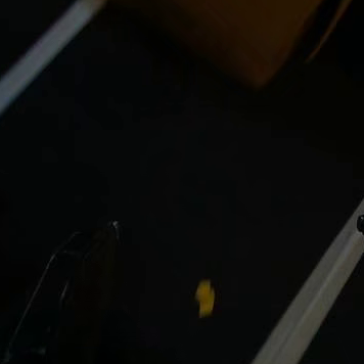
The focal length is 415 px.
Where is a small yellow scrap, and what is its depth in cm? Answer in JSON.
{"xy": [203, 296], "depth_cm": 54.5}
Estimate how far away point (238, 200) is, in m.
0.581
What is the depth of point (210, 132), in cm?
59.9
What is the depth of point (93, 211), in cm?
55.2
